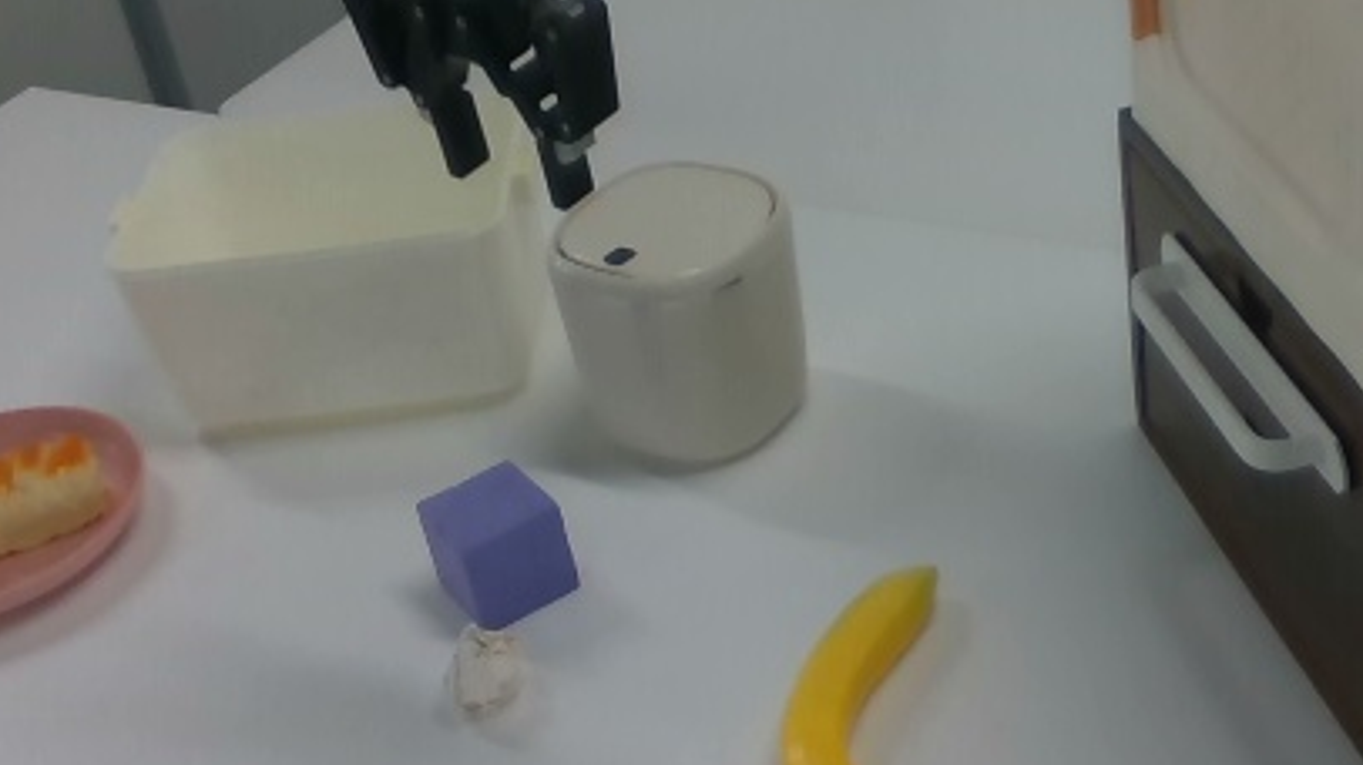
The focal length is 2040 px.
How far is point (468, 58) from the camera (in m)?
0.883
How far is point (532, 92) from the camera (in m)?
0.871
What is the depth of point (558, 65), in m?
0.845
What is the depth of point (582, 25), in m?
0.840
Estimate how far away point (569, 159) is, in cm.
88.9
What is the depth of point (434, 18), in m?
0.876
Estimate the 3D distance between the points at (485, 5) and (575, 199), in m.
0.098
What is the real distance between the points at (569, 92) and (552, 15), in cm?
3.4
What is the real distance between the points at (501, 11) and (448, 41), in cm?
4.6
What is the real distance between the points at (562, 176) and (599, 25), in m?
0.081
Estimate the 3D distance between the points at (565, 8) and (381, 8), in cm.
11.8
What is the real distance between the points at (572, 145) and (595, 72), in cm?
4.4
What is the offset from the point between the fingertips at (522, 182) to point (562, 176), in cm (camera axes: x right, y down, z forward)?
2.3, -0.1, -3.4
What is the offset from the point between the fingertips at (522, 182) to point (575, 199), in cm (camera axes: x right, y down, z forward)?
2.8, 0.9, -3.0
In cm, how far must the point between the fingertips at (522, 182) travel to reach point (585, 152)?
5.1
